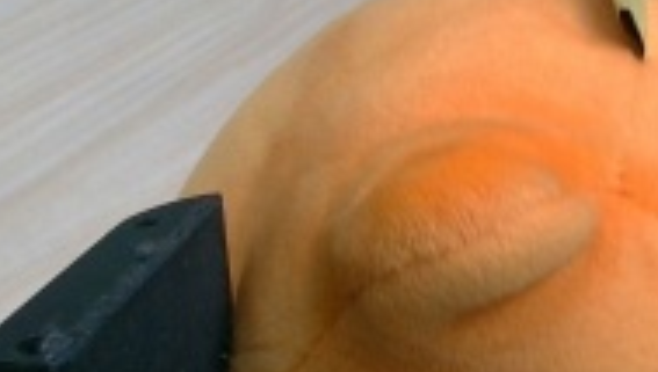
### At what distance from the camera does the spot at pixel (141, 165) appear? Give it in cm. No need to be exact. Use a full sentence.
The z-distance from the camera to the spot at pixel (141, 165) is 24 cm.

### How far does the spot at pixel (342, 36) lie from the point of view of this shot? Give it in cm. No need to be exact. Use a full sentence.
From where the picture was taken, the spot at pixel (342, 36) is about 11 cm away.

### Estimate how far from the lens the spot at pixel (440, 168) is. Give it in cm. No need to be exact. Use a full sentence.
The camera sees the spot at pixel (440, 168) at a depth of 9 cm.

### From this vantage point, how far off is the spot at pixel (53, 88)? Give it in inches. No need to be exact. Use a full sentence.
The spot at pixel (53, 88) lies at roughly 10 in from the camera.

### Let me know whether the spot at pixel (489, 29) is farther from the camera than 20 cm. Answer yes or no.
no

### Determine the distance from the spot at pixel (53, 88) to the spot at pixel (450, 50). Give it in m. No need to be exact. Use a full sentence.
The distance from the spot at pixel (53, 88) to the spot at pixel (450, 50) is 0.18 m.

